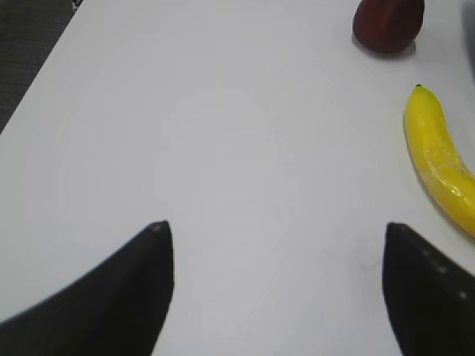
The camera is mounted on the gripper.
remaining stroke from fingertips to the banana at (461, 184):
23 cm.
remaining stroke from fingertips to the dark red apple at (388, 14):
37 cm.
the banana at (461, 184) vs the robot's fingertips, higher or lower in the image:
Higher.
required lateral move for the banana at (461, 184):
Right.
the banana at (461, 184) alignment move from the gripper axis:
Right: 17 cm, down: 9 cm.
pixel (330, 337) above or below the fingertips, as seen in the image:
Below.
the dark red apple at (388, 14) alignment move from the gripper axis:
Right: 12 cm, up: 5 cm.
